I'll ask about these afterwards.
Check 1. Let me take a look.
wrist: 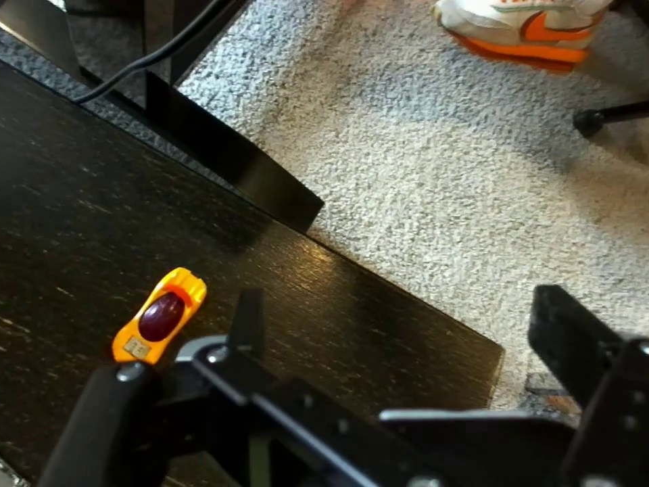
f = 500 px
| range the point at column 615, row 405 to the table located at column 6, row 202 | 35.8 cm |
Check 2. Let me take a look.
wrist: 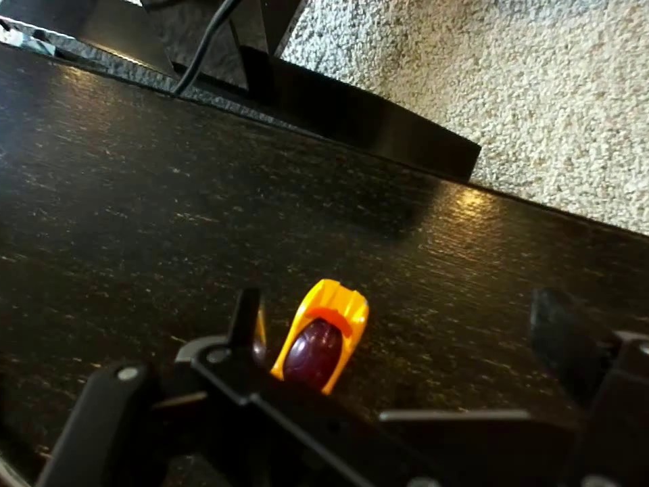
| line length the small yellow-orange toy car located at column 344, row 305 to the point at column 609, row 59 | 71.0 cm |
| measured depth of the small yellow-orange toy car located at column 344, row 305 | 21.7 cm |
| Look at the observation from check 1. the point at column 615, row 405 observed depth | 9.2 cm |
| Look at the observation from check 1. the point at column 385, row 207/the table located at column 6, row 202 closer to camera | the table located at column 6, row 202 |
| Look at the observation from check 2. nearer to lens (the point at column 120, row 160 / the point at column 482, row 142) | the point at column 120, row 160 |
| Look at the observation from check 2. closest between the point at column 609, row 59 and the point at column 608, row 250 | the point at column 608, row 250 |
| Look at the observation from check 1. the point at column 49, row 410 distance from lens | 30.5 cm |
